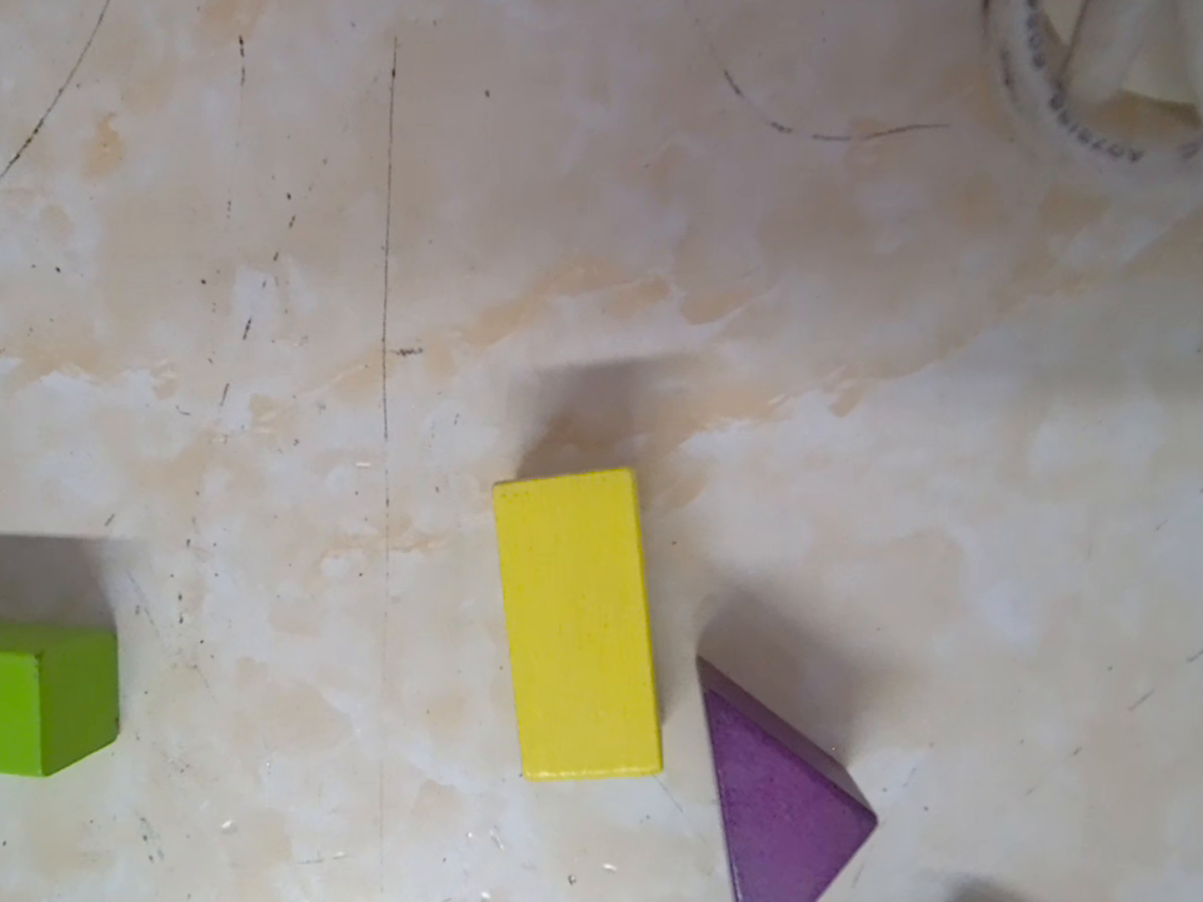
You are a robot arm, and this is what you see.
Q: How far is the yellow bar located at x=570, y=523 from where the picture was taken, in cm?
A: The depth is 17.2 centimeters.
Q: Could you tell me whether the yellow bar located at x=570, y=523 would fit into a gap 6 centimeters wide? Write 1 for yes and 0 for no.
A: 1
